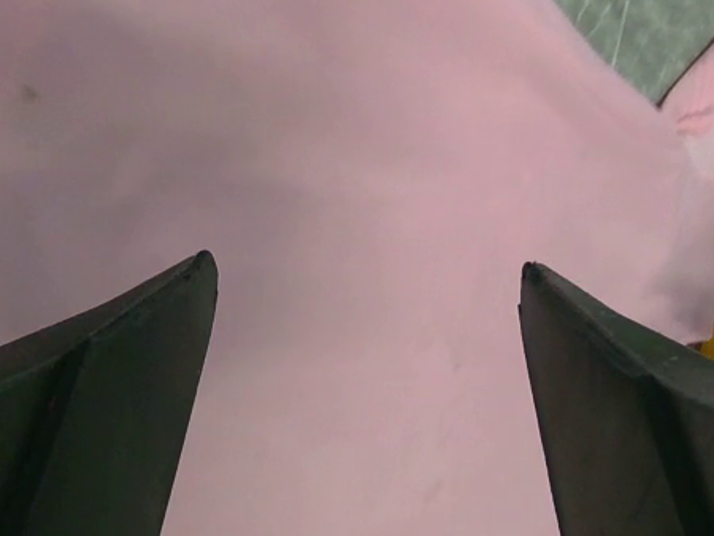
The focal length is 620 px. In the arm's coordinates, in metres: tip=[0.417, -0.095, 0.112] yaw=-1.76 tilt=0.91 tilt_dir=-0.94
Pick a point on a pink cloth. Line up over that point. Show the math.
Pink cloth: at (251, 40)
Spot straight below the gripper: (193, 192)
Offset right in the picture ≈ 0.025 m
Offset up in the picture ≈ 0.053 m
Picture right, in the arm's axes = (cos(yaw), sin(yaw)) = (cos(-1.76), sin(-1.76)) = (-0.188, -0.982)
Picture up, in the arm's axes = (-sin(yaw), cos(yaw)) = (0.982, -0.188)
Move = offset right * picture right + offset up * picture up = 0.025 * (-0.188, -0.982) + 0.053 * (0.982, -0.188) = (0.047, -0.035) m
Target = tip + move = (0.417, -0.095) + (0.047, -0.035) = (0.464, -0.130) m
Distance to move = sqrt(0.047^2 + (-0.035)^2) = 0.059 m
Lined up already (within 0.02 m)? 0.059 >= 0.02, so no
